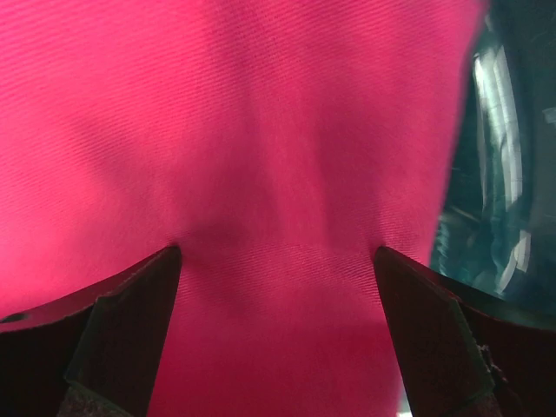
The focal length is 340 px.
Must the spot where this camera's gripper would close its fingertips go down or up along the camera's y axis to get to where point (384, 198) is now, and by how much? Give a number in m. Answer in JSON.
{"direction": "up", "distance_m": 0.025}

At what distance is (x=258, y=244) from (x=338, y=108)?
64 mm

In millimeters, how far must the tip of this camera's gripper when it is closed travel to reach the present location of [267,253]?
5

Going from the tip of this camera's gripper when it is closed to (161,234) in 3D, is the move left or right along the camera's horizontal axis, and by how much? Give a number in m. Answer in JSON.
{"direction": "left", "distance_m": 0.049}

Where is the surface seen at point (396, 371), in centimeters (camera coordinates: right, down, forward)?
(5.7, 7.8, 16.6)

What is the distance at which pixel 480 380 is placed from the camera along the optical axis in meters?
0.072

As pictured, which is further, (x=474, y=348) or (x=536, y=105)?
(x=536, y=105)

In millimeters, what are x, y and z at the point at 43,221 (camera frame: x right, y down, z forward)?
(-97, 4, 136)

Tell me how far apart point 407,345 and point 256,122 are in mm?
94

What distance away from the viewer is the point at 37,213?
135mm

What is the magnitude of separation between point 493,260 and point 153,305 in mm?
159

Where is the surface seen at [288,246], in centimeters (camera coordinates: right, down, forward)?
(0.3, 1.5, 14.7)

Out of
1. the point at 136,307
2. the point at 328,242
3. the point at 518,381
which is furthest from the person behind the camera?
the point at 328,242

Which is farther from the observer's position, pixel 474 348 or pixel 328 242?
pixel 328 242

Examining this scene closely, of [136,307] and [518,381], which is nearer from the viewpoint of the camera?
[518,381]

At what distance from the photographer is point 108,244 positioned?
0.144m

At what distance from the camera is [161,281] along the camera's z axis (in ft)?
0.412

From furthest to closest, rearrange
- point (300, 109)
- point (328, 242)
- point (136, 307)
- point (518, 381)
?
point (328, 242)
point (300, 109)
point (136, 307)
point (518, 381)

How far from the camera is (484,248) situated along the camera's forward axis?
16.7cm

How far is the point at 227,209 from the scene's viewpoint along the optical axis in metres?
0.140

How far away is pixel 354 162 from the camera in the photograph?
0.134 metres

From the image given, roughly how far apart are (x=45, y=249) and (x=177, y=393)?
0.291 ft

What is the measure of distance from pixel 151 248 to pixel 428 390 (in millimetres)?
116

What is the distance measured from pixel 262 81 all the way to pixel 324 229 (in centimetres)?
6.4

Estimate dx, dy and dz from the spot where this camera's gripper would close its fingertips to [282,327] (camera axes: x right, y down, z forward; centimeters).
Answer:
(0.2, 3.6, 1.4)

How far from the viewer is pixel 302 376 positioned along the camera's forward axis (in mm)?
170

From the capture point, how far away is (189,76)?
11.9 cm
